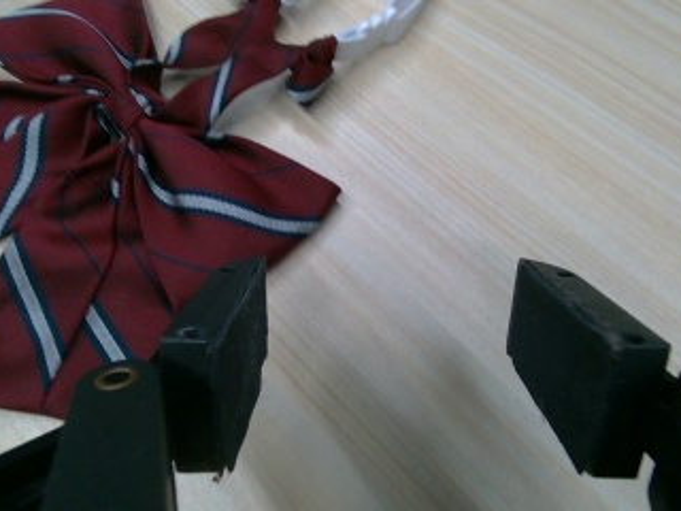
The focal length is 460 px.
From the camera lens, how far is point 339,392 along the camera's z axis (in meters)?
0.122

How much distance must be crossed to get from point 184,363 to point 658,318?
0.411ft

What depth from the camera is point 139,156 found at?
5.33 inches

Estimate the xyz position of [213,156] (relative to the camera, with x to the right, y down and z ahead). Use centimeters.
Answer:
(-3.6, -2.9, 13.4)

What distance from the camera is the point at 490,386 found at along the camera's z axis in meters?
0.121

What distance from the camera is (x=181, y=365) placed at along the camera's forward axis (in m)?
0.065

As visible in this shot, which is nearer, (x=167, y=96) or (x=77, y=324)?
(x=77, y=324)

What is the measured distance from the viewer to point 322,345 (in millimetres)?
126

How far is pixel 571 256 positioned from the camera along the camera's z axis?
134 millimetres

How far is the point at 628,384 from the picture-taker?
0.065m

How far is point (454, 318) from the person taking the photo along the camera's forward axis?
12.8cm

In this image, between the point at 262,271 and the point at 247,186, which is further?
the point at 247,186

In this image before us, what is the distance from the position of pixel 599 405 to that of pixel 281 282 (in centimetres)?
8.7

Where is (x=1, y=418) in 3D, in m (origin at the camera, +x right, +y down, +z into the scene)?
(-0.090, 0.043, 0.122)

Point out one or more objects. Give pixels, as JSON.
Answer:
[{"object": "white band", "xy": [373, 26]}, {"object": "bow tie", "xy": [94, 201]}]

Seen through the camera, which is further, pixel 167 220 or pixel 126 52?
pixel 126 52

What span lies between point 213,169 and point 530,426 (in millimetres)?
109

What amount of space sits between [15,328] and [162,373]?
8.8 cm
